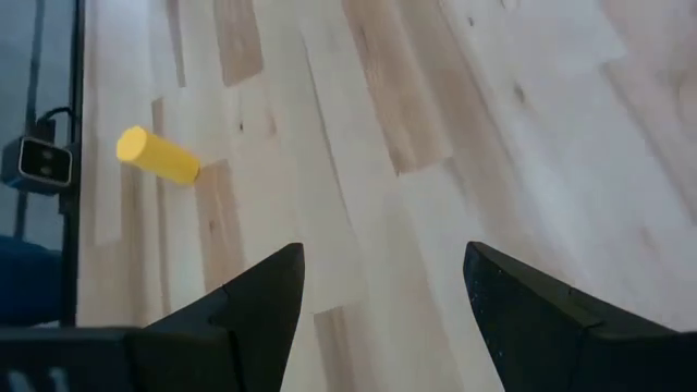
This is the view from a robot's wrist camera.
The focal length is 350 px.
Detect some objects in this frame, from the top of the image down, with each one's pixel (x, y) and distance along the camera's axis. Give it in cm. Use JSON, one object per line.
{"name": "yellow cylinder", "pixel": [138, 147], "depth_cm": 27.2}
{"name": "small black camera", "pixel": [29, 163], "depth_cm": 33.1}

